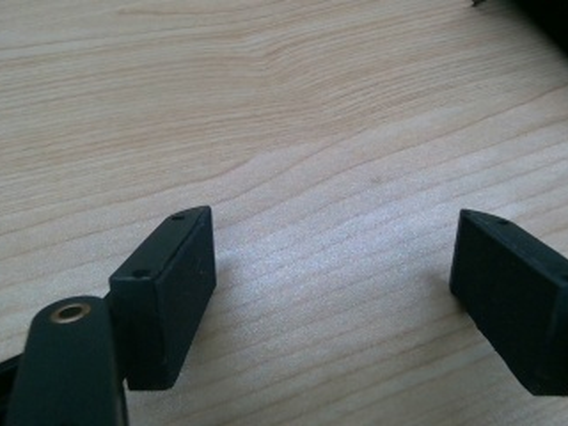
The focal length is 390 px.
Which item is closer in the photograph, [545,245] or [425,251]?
[545,245]

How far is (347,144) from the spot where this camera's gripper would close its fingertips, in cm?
3.7

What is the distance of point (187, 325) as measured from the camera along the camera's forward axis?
77mm

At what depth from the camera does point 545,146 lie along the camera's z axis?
0.129 m

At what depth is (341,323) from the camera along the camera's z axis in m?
0.103

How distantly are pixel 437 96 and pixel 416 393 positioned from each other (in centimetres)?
10.3

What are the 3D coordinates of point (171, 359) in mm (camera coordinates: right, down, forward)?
(-20, 26, 70)

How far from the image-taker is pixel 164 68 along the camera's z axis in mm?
152

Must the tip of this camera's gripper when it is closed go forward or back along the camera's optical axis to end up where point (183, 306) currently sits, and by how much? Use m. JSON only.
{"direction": "back", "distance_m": 0.037}

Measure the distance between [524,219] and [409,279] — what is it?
43 millimetres

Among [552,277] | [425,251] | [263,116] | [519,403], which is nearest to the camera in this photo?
[552,277]

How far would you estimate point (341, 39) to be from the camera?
0.158 meters

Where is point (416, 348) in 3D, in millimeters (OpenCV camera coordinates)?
(35, 36, 100)

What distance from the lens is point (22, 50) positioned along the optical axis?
6.24 inches

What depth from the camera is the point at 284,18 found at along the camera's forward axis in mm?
165

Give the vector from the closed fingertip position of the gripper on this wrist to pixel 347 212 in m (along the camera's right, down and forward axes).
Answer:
(0.006, -0.008, 0.007)

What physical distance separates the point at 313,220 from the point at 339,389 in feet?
0.157

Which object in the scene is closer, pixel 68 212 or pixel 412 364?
pixel 412 364

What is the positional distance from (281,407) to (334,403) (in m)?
0.013

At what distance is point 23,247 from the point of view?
11.6 cm

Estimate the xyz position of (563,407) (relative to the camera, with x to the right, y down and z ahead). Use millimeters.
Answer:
(62, 43, 83)

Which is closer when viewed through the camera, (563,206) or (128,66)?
(563,206)

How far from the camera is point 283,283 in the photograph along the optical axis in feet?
0.359

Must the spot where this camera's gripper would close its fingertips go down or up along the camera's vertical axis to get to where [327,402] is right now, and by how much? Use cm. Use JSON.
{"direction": "down", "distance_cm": 3.9}

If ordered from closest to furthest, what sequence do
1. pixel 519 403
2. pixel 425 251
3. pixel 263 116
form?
pixel 519 403 < pixel 425 251 < pixel 263 116

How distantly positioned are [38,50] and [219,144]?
0.301ft
